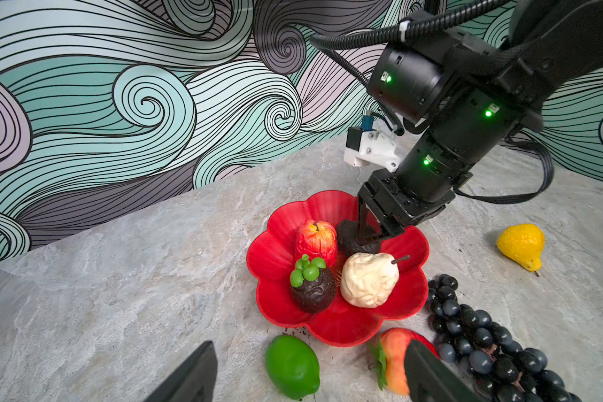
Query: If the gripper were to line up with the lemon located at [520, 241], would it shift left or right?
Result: Right
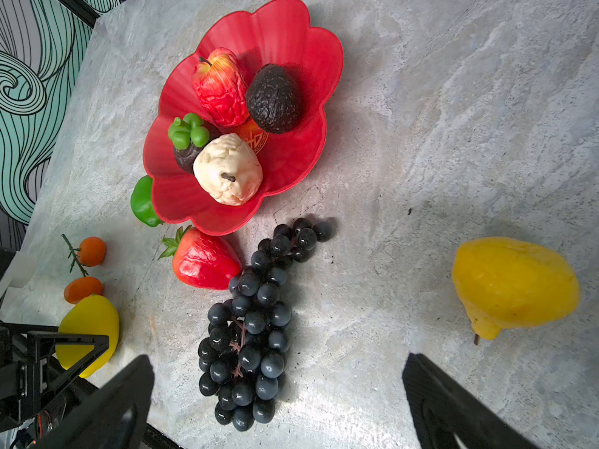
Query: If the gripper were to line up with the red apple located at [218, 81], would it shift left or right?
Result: Left
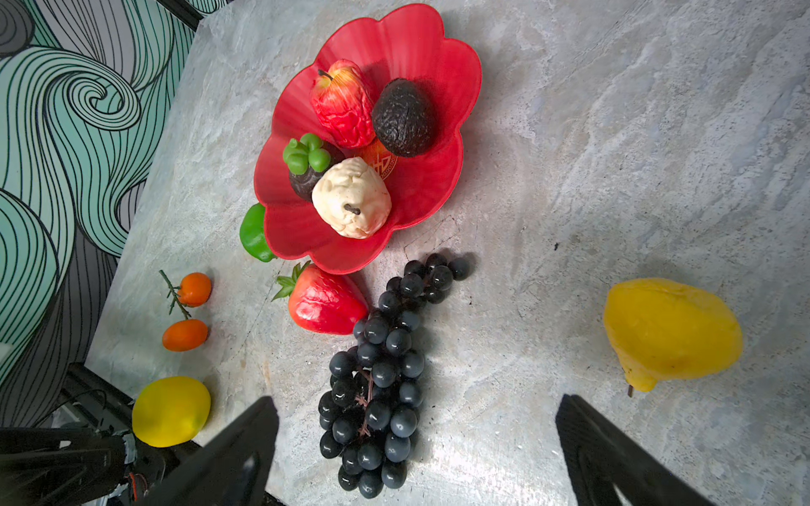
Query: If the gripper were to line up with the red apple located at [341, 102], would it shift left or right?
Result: Left
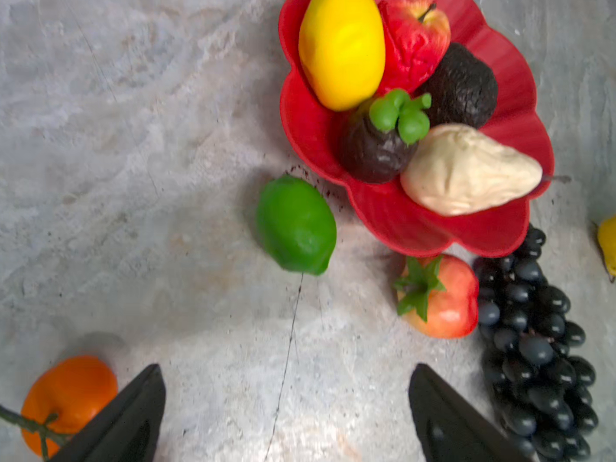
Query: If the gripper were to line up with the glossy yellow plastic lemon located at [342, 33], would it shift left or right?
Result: Right
